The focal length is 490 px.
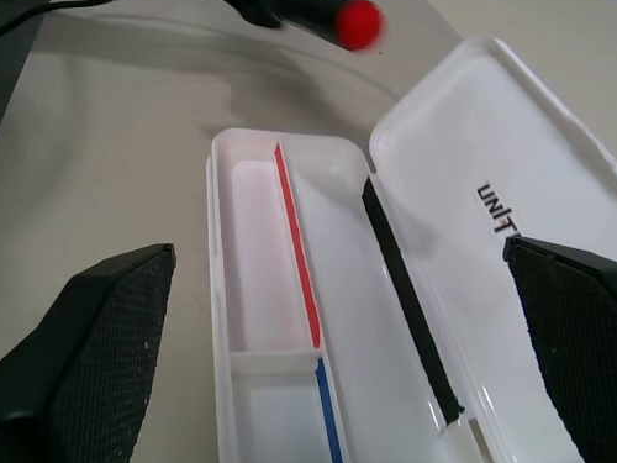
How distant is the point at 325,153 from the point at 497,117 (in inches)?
4.13

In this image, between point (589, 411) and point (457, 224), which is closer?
point (589, 411)

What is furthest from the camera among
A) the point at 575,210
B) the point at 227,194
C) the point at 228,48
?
the point at 228,48

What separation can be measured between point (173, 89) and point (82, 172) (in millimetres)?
98

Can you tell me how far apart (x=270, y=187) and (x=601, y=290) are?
0.703 ft

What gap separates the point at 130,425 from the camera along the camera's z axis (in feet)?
0.252

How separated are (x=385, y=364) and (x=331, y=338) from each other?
0.083 feet

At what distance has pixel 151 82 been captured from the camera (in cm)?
32.5

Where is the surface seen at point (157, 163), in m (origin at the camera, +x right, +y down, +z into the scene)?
(-0.085, -0.038, 0.272)

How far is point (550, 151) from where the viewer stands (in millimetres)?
206

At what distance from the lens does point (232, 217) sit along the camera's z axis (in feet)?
0.830

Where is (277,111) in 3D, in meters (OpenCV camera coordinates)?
(-0.021, -0.081, 0.328)

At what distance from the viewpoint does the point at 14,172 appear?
0.810ft

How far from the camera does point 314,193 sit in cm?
27.9

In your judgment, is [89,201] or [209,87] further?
[209,87]

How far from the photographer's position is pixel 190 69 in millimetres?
344

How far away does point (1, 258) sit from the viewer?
209 mm

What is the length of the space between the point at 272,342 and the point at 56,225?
0.386ft

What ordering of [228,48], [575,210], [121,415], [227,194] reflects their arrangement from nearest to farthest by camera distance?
1. [121,415]
2. [575,210]
3. [227,194]
4. [228,48]

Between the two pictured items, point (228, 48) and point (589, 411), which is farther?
point (228, 48)

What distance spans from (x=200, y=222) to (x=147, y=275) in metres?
0.165

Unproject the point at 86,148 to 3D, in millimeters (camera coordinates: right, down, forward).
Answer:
(-125, -47, 270)

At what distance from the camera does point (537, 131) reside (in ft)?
0.704
